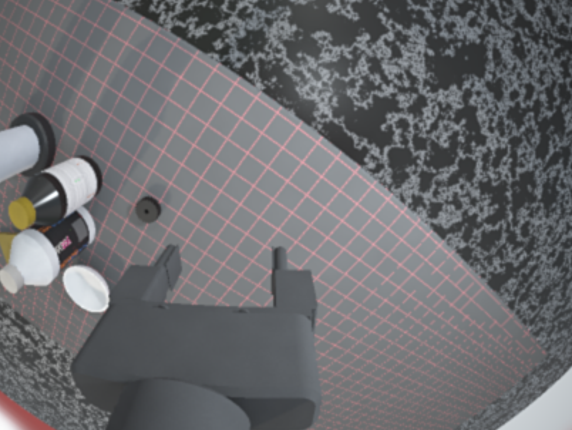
**Question:** Depth order question: does the bottle located at (56,192) come after the gear located at (148,210) going away from the camera? Return a boolean.
**Answer:** false

**Question:** ok so the spot at pixel (67,245) and the bowl located at (87,288), which one is further away from the camera in this shot
**Answer:** the bowl located at (87,288)

**Question:** closer to camera: the spot at pixel (504,291) or the spot at pixel (490,90)?
**Answer:** the spot at pixel (490,90)

**Question:** Need depth of the spot at pixel (356,74) from the camera. [cm]
**Answer:** ~111.6 cm

**Question:** Looking at this photo, what's the depth of the spot at pixel (494,316), in cm?
**Answer:** ~44.4 cm

**Question:** What is the depth value of the spot at pixel (494,264), in cm?
**Answer:** ~149.4 cm

**Question:** What is the distance between the bottle located at (56,192) and the gear located at (148,210), measured point to point, in cm?
**Answer:** ~11.7 cm

